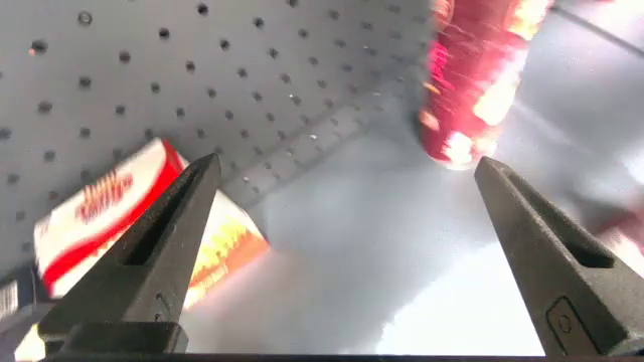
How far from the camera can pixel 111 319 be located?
2.55 inches

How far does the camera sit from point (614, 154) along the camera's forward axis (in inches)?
11.17

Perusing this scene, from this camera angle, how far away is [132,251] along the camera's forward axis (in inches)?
3.17

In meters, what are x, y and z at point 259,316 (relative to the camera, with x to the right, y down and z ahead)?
(-0.054, 0.116, 0.285)

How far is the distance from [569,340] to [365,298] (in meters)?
0.20

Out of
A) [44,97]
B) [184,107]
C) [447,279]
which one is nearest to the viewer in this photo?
[44,97]

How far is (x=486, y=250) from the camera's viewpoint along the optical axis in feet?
0.88

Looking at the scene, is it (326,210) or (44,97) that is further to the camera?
(326,210)

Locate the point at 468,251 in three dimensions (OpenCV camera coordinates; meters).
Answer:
(0.121, 0.057, 0.270)

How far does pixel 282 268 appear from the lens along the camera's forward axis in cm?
29.9

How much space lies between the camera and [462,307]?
254 millimetres

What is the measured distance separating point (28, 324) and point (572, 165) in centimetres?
44.1

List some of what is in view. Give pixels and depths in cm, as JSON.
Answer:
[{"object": "red-and-white wafer box", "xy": [106, 217], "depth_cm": 19.0}, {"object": "shelf", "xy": [393, 250], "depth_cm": 28.4}]

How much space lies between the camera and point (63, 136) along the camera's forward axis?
0.613 feet

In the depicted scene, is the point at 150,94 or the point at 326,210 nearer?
the point at 150,94

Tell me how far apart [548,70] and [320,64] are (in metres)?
0.24

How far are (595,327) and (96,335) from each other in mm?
102

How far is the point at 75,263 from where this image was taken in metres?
0.18
